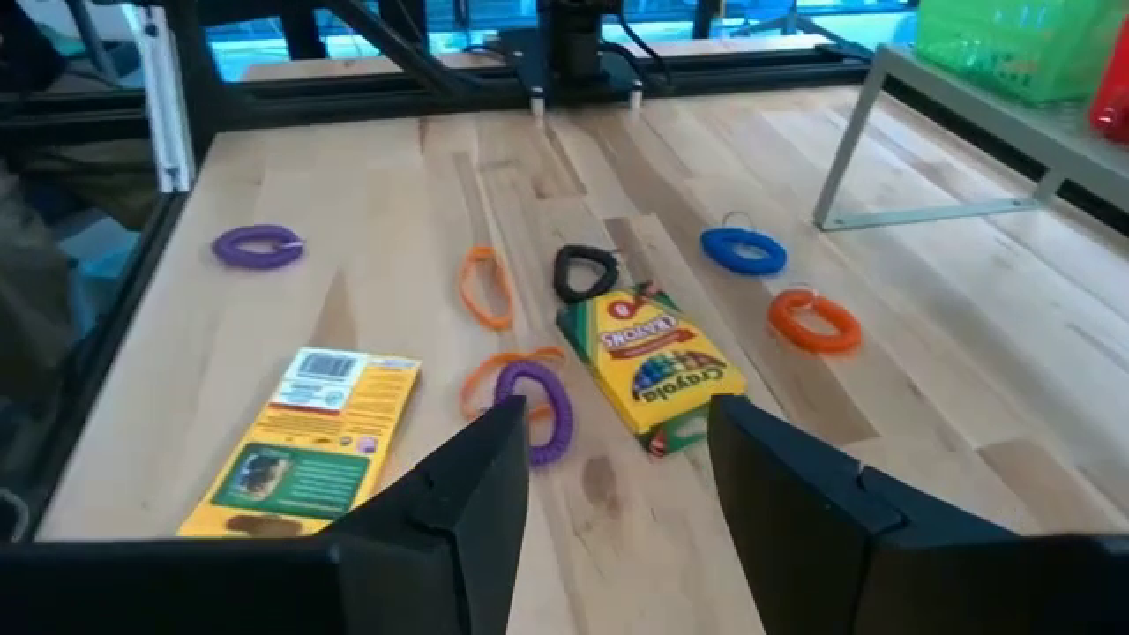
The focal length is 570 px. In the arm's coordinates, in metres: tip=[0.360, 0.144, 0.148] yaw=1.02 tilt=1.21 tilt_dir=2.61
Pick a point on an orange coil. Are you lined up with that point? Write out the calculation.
Orange coil: pixel (794, 300)
Where the gripper would land if it went straight down: below the image
Offset right in the image ≈ 0.123 m
Offset up in the image ≈ 0.216 m
Image right, in the arm's axes = (cos(yaw), sin(yaw)) = (cos(1.02), sin(1.02)) = (0.523, 0.852)
Image up, in the arm's axes = (-sin(yaw), cos(yaw)) = (-0.852, 0.523)
Move = offset right × image right + offset up × image up = 0.123 × (0.523, 0.852) + 0.216 × (-0.852, 0.523) = (-0.120, 0.218) m
Goal = tip + move = (0.360, 0.144) + (-0.120, 0.218) = (0.240, 0.362) m
Length of the move = √((-0.120)² + 0.218²) = 0.249 m
Lined up (within 0.02 m)? 0.249 ≥ 0.02, so no
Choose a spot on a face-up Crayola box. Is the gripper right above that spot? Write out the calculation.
Face-up Crayola box: pixel (660, 367)
Where the gripper would land if it went straight down: below the image
Offset right in the image ≈ 0.029 m
Offset up in the image ≈ 0.152 m
Image right, in the arm's axes = (cos(yaw), sin(yaw)) = (cos(1.02), sin(1.02)) = (0.523, 0.852)
Image up, in the arm's axes = (-sin(yaw), cos(yaw)) = (-0.852, 0.523)
Move = offset right × image right + offset up × image up = 0.029 × (0.523, 0.852) + 0.152 × (-0.852, 0.523) = (-0.114, 0.104) m
Goal = tip + move = (0.360, 0.144) + (-0.114, 0.104) = (0.246, 0.248) m
Length of the move = √((-0.114)² + 0.104²) = 0.154 m
Lined up (within 0.02 m)? 0.154 ≥ 0.02, so no
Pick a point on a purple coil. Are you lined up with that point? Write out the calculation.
Purple coil: pixel (230, 249)
Where the gripper would land if it went straight down: below the image
Offset right in the image ≈ -0.257 m
Offset up in the image ≈ 0.250 m
Image right, in the arm's axes = (cos(yaw), sin(yaw)) = (cos(1.02), sin(1.02)) = (0.523, 0.852)
Image up, in the arm's axes = (-sin(yaw), cos(yaw)) = (-0.852, 0.523)
Move = offset right × image right + offset up × image up = -0.257 × (0.523, 0.852) + 0.250 × (-0.852, 0.523) = (-0.347, -0.088) m
Goal = tip + move = (0.360, 0.144) + (-0.347, -0.088) = (0.013, 0.056) m
Length of the move = √((-0.347)² + (-0.088)²) = 0.358 m
Lined up (within 0.02 m)? 0.358 ≥ 0.02, so no
